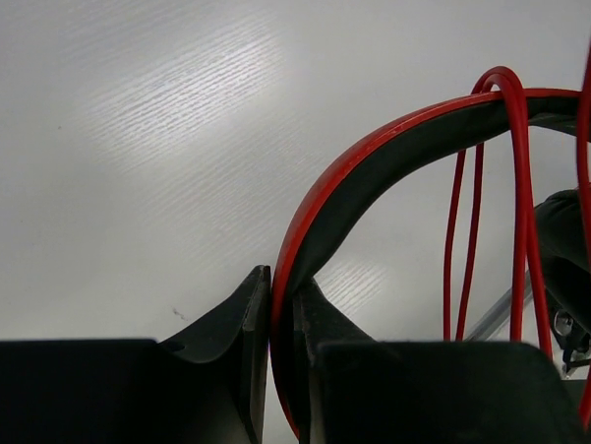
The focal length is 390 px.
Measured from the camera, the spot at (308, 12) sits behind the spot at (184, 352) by 9.9 inches.
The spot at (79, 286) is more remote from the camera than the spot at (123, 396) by 8.8 inches.
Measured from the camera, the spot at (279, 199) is 12.0 inches away.
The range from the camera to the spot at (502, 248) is 15.1 inches.
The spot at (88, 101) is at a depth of 10.3 inches.
